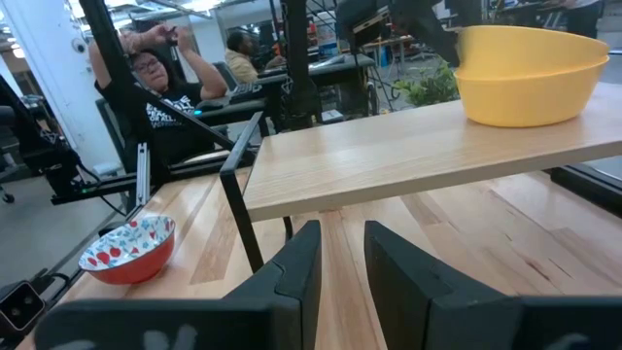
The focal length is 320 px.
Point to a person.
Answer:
(155, 87)

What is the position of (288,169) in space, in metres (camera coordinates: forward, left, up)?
(0.298, 0.023, 0.006)

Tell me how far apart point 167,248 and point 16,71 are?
3999mm

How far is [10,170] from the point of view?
11.301 feet

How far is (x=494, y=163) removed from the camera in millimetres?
231

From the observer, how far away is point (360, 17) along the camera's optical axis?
1.018 ft

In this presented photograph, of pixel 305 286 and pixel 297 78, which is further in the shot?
pixel 297 78

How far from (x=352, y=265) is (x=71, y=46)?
408.2 centimetres

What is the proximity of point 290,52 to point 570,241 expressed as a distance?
1.776 ft

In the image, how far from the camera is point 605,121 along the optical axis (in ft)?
0.855

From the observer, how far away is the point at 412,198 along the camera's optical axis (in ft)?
1.606

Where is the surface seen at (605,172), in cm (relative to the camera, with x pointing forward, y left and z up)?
(40.7, -38.2, 0.5)

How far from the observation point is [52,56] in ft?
10.205

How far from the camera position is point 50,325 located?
0.035m

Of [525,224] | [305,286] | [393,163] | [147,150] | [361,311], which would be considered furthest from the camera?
[147,150]

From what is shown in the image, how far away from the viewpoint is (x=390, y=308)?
0.080 m

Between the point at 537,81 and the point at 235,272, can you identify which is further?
the point at 235,272

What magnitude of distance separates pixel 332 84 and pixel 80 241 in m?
2.220
